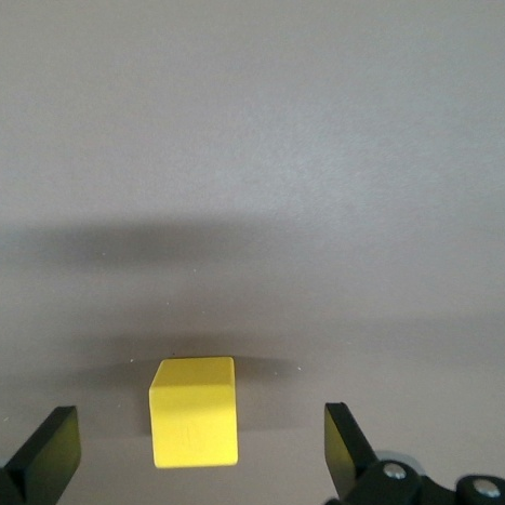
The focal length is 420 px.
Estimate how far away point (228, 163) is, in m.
0.27
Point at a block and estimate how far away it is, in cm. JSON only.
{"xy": [196, 411], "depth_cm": 25.1}
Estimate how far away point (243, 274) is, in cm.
28.1
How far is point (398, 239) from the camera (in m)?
0.28
